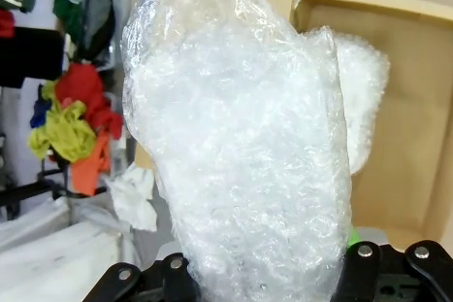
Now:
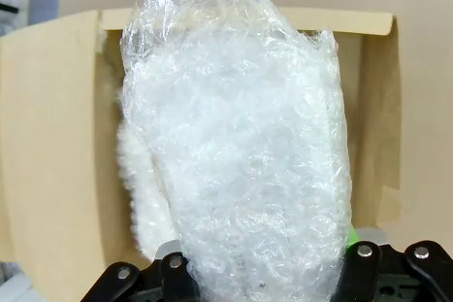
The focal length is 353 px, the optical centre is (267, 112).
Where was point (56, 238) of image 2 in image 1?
hidden
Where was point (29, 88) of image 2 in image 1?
hidden
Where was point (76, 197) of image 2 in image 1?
hidden
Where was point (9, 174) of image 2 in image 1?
hidden
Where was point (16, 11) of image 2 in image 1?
out of view
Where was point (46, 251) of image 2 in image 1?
hidden
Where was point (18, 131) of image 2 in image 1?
hidden
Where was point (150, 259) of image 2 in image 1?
hidden
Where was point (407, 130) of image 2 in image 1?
out of view
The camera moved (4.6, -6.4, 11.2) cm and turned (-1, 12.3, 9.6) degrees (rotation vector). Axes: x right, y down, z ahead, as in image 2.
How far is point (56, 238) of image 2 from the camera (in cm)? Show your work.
Same point in image 1: hidden, so can't triangulate
Depth by eye ≈ 22.2 cm
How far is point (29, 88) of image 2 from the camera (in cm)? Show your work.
Same point in image 1: hidden, so can't triangulate
Depth by eye ≈ 22.7 cm
